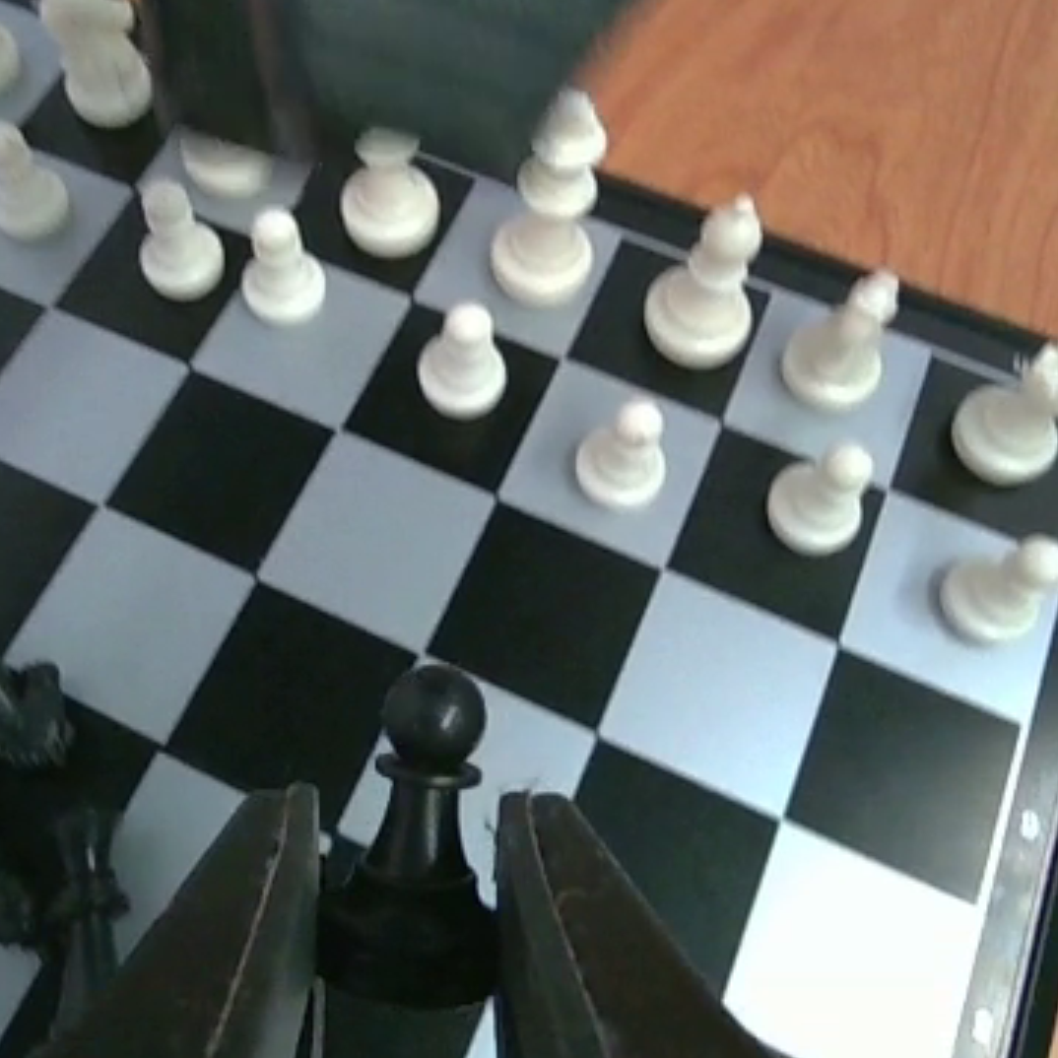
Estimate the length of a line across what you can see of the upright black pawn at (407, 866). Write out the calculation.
Actual size ≈ 2.5 cm
Opposite edges: (407, 669), (407, 1006)
Size in the image = 1006 - 669 = 337 px
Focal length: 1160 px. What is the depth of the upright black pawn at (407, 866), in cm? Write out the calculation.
Depth = focal length × actual size / size in the image = 1160 × 2.5 / 337 = 8.6 cm
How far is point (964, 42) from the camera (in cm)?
27.6
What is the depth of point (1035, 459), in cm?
20.6
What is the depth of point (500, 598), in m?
0.199
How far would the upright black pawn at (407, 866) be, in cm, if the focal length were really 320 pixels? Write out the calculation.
Depth = focal length × actual size / size in the image = 320 × 2.5 / 337 = 2.4 cm
